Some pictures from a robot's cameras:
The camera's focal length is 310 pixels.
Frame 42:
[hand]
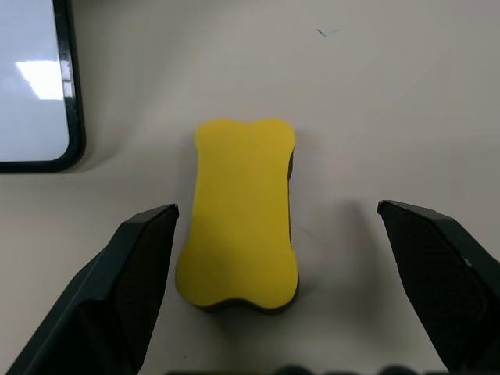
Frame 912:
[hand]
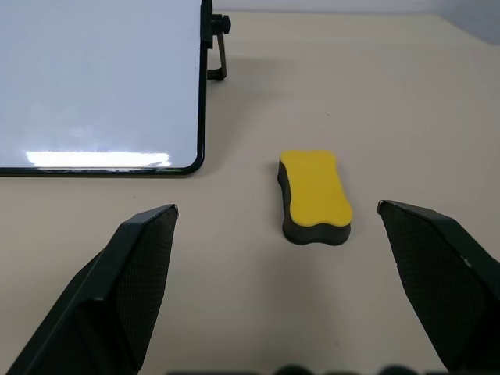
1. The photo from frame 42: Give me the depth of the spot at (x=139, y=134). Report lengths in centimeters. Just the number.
12.4
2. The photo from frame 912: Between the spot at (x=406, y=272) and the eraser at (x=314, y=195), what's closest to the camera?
spot at (x=406, y=272)
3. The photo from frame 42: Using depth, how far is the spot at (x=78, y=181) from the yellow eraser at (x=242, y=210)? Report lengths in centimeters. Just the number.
6.8
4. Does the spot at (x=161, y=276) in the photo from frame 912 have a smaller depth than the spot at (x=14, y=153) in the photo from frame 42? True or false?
true
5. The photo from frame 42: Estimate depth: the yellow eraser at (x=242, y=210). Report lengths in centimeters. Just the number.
9.9
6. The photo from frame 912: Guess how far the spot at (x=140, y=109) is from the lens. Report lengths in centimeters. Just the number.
21.1
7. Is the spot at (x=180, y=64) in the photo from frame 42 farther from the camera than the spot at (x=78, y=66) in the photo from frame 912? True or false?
false
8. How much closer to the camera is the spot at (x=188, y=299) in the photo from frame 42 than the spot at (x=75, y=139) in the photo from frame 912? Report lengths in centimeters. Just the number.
11.8
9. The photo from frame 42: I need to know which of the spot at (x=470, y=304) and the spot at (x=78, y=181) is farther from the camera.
spot at (x=78, y=181)
